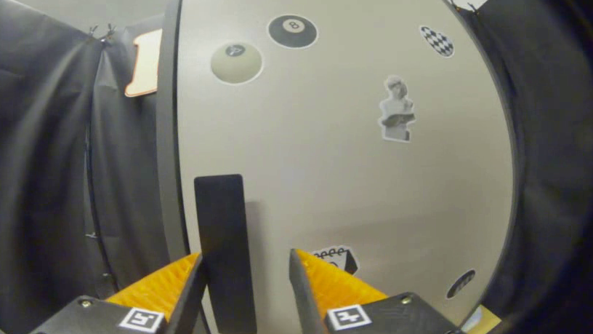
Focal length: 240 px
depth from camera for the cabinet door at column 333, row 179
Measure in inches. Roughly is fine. 7 in.
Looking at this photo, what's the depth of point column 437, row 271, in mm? 178 mm.
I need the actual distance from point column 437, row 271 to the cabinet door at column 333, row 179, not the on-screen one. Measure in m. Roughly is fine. 0.15 m.
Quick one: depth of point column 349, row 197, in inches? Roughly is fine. 7 in.
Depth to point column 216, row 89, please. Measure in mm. 169 mm.
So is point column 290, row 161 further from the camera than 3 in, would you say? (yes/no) Yes.
